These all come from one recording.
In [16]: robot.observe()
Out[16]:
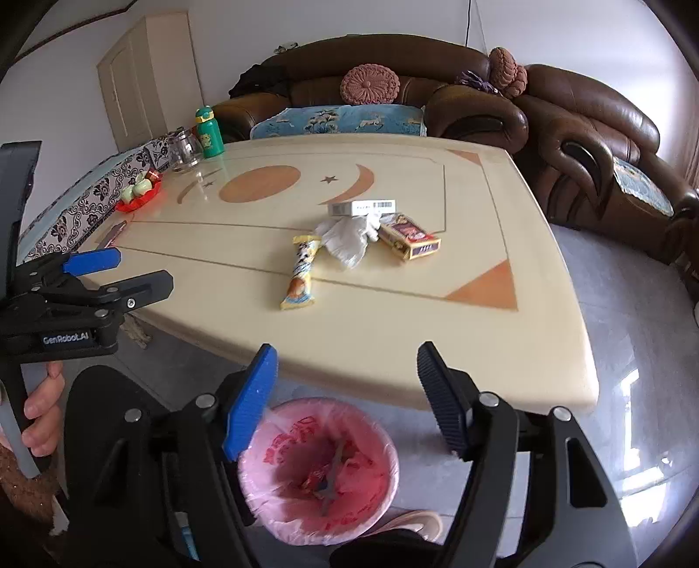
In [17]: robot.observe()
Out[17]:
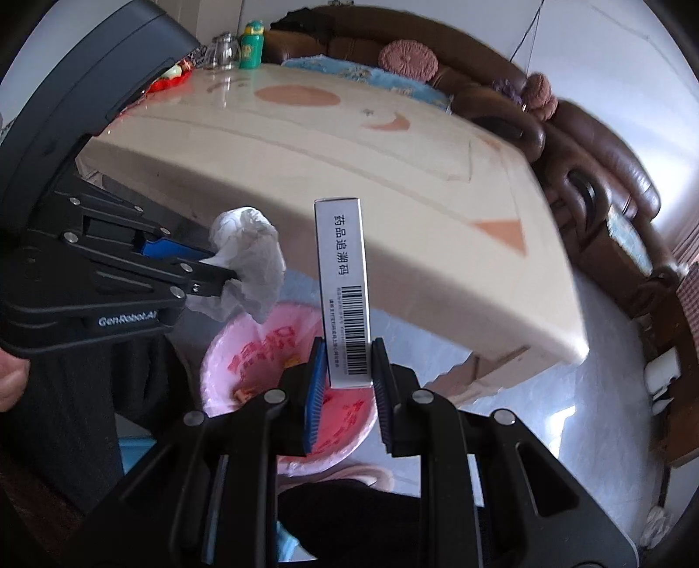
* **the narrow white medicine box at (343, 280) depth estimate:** 0.111 m.
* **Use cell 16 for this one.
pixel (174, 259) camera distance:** 0.413 m.
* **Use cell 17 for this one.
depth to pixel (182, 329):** 0.602 m.
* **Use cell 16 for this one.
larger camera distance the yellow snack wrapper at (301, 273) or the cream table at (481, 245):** The cream table.
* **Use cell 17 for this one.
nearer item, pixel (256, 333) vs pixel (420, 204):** Pixel (420, 204).
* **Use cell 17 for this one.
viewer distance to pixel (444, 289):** 0.256 m.
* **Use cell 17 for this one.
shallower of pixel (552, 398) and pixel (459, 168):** Pixel (459, 168).
